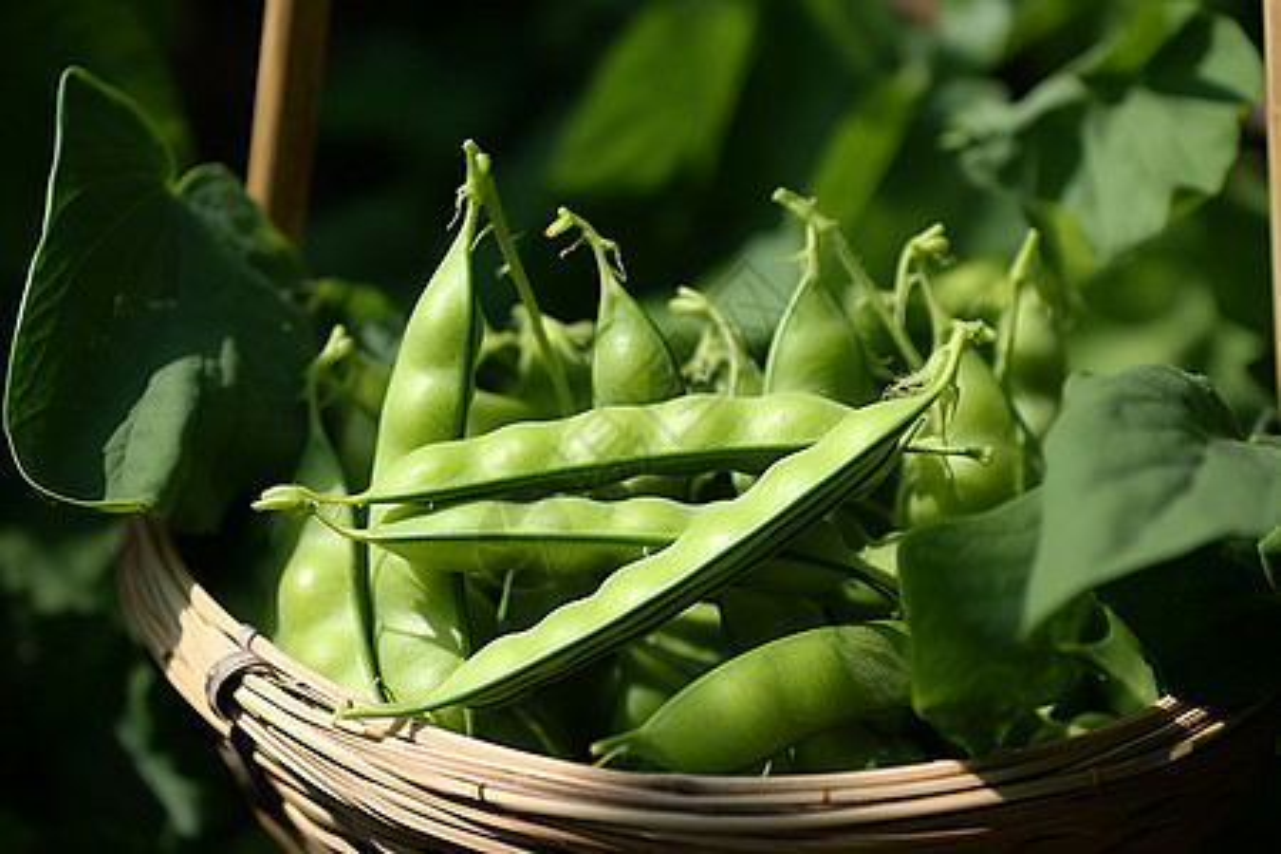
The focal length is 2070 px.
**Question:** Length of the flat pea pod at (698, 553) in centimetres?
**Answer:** approximately 12.7 cm

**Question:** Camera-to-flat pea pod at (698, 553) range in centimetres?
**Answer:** approximately 35.3 cm

